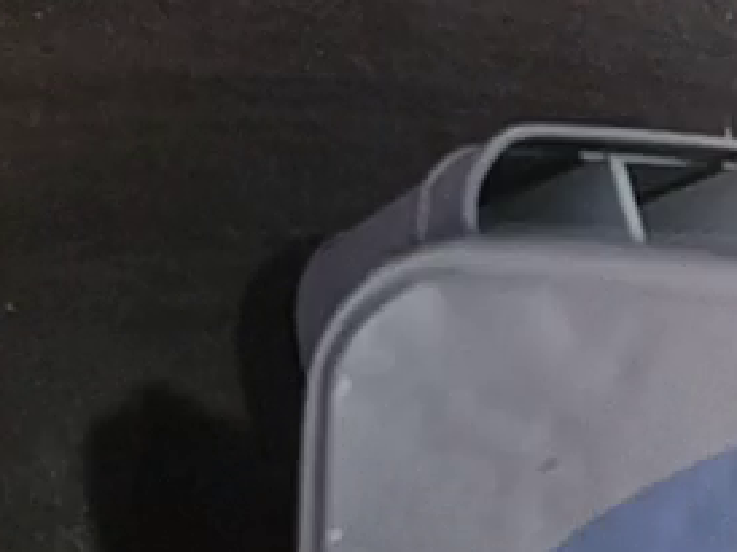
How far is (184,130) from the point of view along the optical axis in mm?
177

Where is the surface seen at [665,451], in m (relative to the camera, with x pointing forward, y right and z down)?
(0.098, 0.034, 0.020)

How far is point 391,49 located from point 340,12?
15 millimetres

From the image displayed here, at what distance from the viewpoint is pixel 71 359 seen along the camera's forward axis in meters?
0.152

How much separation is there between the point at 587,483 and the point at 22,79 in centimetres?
12.7

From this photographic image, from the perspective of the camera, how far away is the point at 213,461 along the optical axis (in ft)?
0.524

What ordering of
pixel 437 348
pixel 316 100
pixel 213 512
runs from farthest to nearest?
pixel 316 100
pixel 213 512
pixel 437 348

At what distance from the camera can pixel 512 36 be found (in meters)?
0.233

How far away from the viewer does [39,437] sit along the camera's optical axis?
0.145 m

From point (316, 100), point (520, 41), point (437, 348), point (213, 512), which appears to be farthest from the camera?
point (520, 41)

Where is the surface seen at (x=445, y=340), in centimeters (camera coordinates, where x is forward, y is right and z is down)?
(10.5, 0.9, 0.8)

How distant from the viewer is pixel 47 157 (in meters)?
0.161

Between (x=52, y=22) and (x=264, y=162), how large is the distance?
5.2 cm

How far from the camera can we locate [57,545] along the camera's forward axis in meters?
0.141

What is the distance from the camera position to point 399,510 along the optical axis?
0.343 feet

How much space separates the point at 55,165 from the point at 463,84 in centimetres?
10.2

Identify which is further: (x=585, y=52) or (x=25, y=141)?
(x=585, y=52)

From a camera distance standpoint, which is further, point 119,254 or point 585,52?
point 585,52

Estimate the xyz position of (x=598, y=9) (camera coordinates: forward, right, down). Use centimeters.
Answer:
(25.7, 6.5, -8.1)

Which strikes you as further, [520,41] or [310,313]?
[520,41]

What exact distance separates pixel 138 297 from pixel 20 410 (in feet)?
0.098

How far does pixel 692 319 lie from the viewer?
9.9 cm

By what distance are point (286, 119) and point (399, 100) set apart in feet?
0.100
